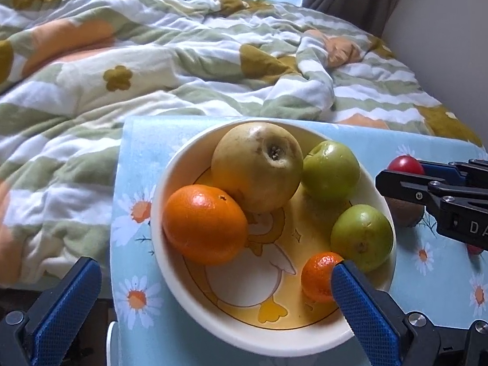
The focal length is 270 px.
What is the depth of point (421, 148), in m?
0.33
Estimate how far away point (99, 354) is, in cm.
52.4
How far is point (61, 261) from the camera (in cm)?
35.4
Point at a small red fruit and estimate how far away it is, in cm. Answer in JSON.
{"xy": [405, 164], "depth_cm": 17.0}
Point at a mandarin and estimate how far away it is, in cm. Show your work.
Pixel: (205, 224)
Edge pixels: (173, 193), (235, 255)
Size in pixels = sqrt((235 - 173)**2 + (255 - 193)**2) = 88 px
Physical size ~ 5.6 cm
Depth = focal length * physical size / size in pixels = 270 * 5.6 / 88 = 17.2 cm
